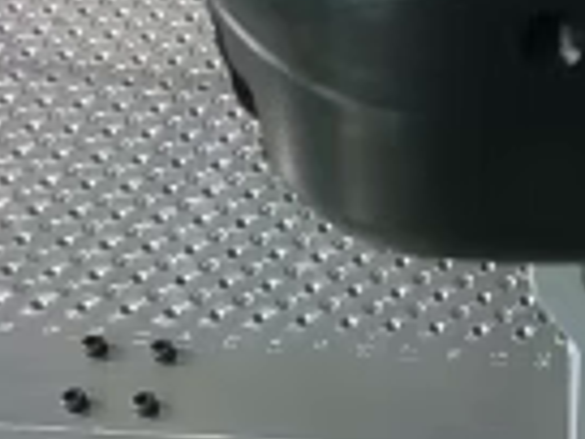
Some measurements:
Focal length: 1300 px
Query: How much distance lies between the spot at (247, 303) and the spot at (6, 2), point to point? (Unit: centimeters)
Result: The distance separating the spot at (247, 303) and the spot at (6, 2) is roughly 28.2 centimeters.
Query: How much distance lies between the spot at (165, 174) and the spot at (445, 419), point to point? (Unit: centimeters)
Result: The distance separating the spot at (165, 174) and the spot at (445, 419) is roughly 20.9 centimeters.
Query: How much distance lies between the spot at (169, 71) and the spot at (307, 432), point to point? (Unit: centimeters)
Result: The distance separating the spot at (169, 71) and the spot at (307, 432) is roughly 26.2 centimeters.
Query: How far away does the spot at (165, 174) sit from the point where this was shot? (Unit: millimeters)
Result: The camera is separated from the spot at (165, 174) by 678 millimeters.
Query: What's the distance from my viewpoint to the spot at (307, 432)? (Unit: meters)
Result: Measured from the camera, the spot at (307, 432) is 0.551 meters away.
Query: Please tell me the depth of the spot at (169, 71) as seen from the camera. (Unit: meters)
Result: From where the picture was taken, the spot at (169, 71) is about 0.740 meters away.
